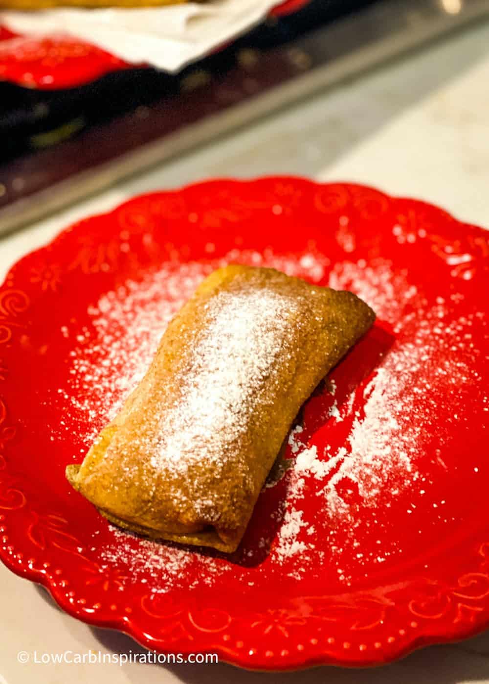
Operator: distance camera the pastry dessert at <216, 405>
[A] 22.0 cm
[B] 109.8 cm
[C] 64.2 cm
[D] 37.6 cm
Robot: [D] 37.6 cm
